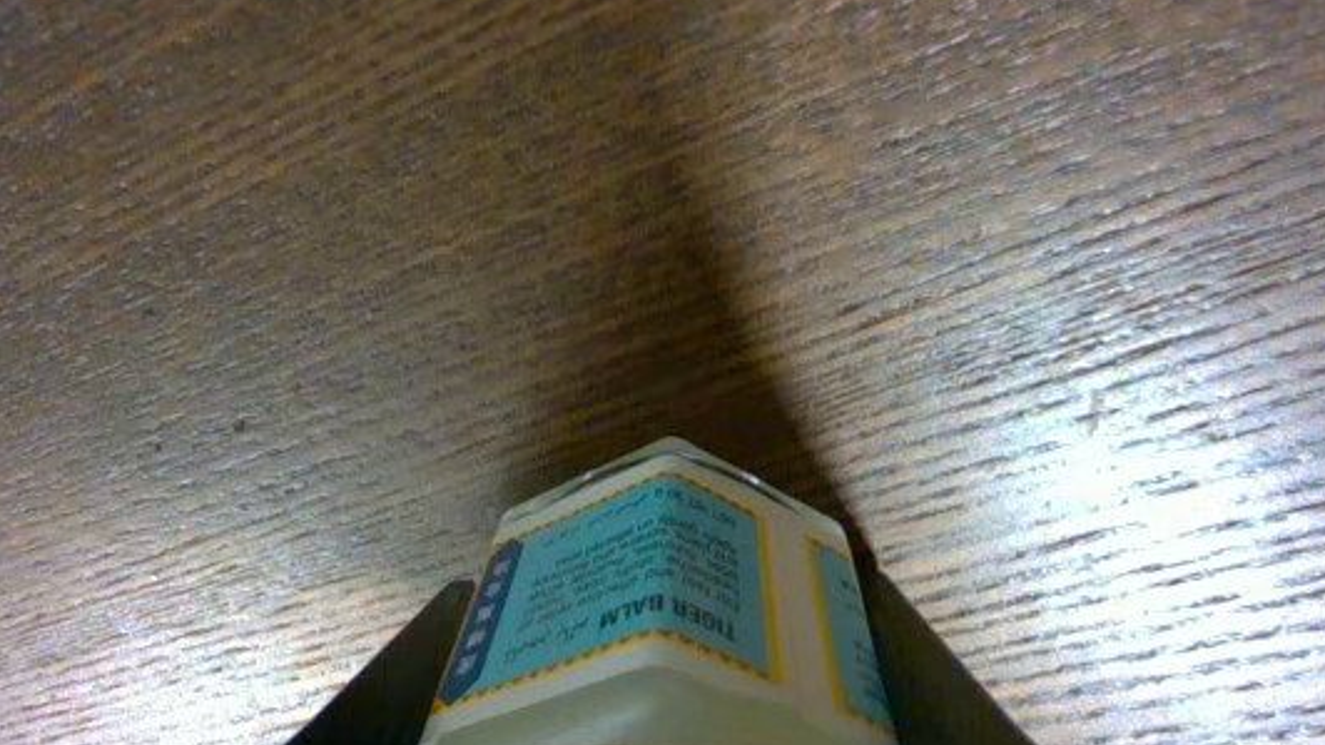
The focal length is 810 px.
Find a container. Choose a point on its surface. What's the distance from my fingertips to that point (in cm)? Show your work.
Where the fingertips would meet: at (623, 625), depth ≈ 9.5 cm
Container: at (663, 656), depth ≈ 6.3 cm
Forward = object depth − fingertip depth = 6.3 − 9.5 = -3.2 cm
Right of the fingertips ≈ 0.3 cm
Down from the fingertips ≈ -0.9 cm
Straight-line distance = √(forward² + right² + down²) = √((-3.2)² + 0.3² + (-0.9)²) = 3.3 cm
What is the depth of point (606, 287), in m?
0.08
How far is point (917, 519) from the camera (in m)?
0.09
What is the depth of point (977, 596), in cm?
9.5
